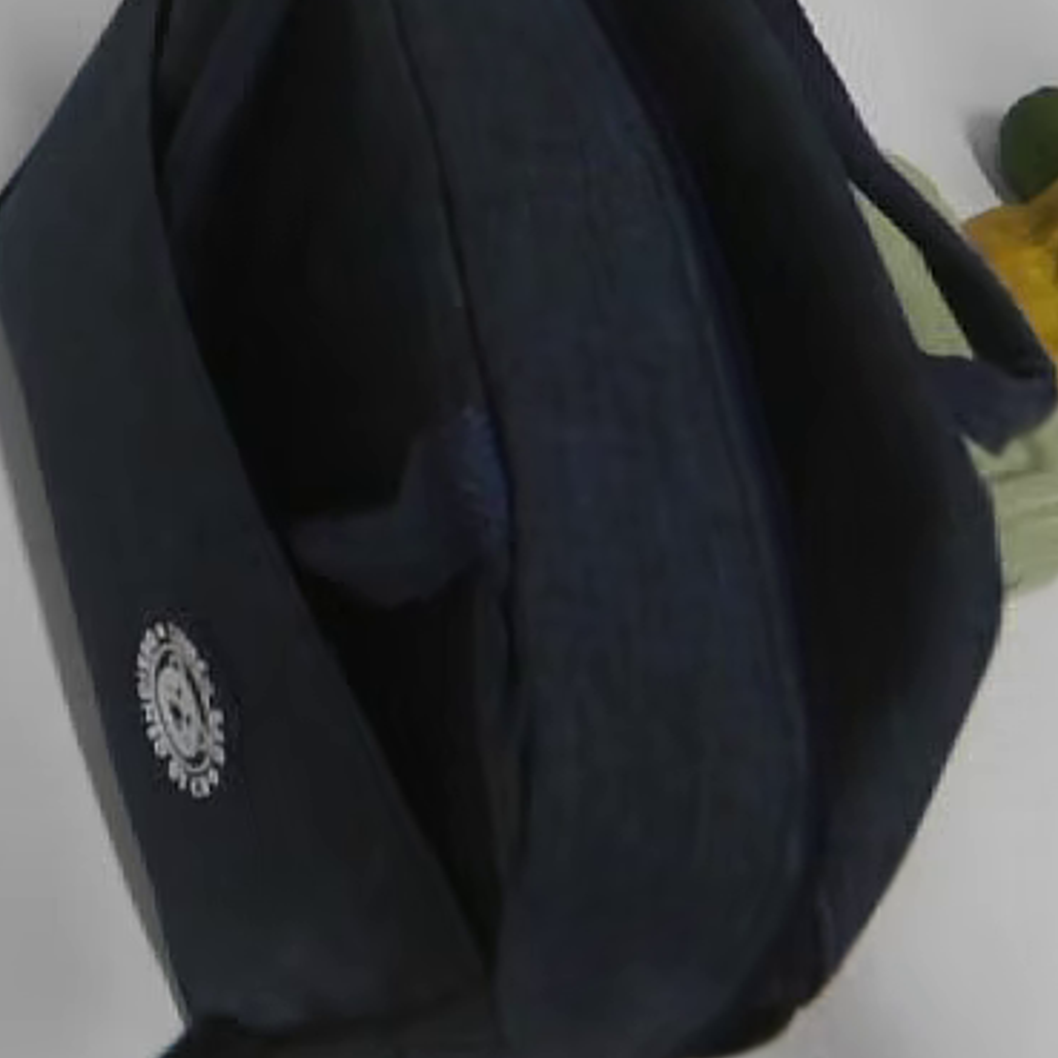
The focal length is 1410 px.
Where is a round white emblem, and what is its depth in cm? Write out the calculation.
Pixel: (182, 709)
Edge pixels: (152, 625), (209, 796)
Apparent size = sqrt((209 - 152)**2 + (796 - 625)**2) = 180 px
True size ~ 3.7 cm
Distance from the camera = focal length * true size / apparent size = 1410 * 3.7 / 180 = 29.0 cm
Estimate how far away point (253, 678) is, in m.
0.27
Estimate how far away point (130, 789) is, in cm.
31.5
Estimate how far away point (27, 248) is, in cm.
34.5
